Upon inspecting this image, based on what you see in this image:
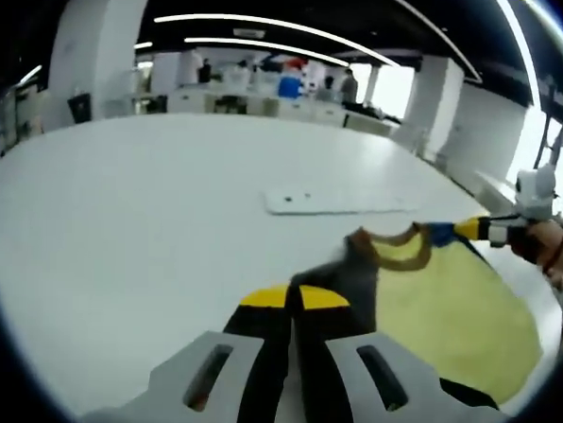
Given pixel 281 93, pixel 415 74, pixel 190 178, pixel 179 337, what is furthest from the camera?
pixel 415 74

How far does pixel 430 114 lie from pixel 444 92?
22.19 inches

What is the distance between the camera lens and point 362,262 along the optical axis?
0.593ft

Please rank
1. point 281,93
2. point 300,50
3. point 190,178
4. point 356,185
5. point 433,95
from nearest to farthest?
1. point 190,178
2. point 356,185
3. point 281,93
4. point 433,95
5. point 300,50

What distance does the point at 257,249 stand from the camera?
0.187m

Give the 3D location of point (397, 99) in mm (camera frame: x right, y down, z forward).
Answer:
(2865, -2750, 3807)

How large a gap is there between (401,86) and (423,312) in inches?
214.60

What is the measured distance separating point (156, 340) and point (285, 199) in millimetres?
219

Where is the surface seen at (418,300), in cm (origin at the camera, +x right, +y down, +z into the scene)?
(13.0, 8.9, 14.6)

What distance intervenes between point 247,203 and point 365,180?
0.249 meters

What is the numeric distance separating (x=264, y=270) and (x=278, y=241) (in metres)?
0.039

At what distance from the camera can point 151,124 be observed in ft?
1.599

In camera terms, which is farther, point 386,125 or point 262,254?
point 386,125

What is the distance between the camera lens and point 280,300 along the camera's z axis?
0.304 feet

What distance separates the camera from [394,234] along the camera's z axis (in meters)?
0.239

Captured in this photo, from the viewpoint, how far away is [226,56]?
14.524 feet

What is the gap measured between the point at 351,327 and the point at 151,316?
0.134m

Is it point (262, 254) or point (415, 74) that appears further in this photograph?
point (415, 74)

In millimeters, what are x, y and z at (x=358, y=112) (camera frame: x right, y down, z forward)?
(941, -1215, 2119)

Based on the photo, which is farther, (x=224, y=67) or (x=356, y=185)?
(x=224, y=67)

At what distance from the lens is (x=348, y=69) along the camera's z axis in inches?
145.59

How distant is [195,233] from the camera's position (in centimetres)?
18.8

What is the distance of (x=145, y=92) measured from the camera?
1.448 m
